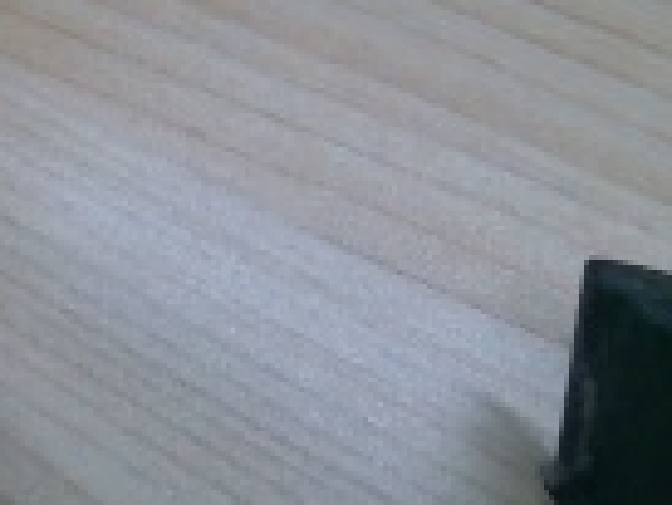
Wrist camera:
**camera to pixel (x=380, y=478) distance pls
Report lengths in mm.**
109

**Please compute the straight-line distance between pixel (x=169, y=419) and pixel (x=497, y=478). Report lengths in mm.**
33

**What depth would a depth sensor at the camera report for pixel (x=365, y=355), in mm?**
115

**Any idea how far pixel (x=365, y=355) is from pixel (x=139, y=164), in mm?**
34

**What is the depth value of pixel (x=183, y=433), in mm?**
107

**Report the point-to-point distance between pixel (x=115, y=105) and pixel (x=183, y=433). Report lengths in mm.**
42

